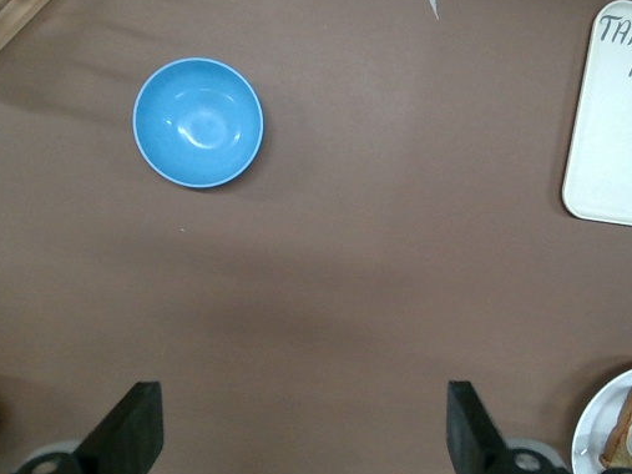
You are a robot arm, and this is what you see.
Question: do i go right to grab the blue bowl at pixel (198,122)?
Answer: No.

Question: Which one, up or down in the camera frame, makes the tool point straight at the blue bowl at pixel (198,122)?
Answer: Up.

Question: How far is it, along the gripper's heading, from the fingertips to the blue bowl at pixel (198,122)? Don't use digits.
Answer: Thirty-nine centimetres.

